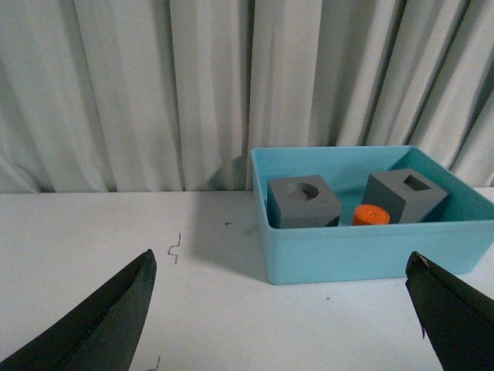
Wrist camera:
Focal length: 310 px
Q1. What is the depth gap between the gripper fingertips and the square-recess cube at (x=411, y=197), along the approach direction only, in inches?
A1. 12.3

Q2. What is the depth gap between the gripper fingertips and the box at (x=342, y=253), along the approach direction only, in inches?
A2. 8.8

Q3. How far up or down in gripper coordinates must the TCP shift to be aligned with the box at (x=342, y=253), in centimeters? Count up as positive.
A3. -19.7

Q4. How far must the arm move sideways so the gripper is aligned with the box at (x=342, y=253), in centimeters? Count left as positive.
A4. -11.4

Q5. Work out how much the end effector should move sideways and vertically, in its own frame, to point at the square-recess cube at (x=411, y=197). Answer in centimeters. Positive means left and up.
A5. [-23.7, -16.9]

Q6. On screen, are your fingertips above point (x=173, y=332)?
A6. yes

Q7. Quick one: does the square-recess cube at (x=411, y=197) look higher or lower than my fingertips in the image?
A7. higher

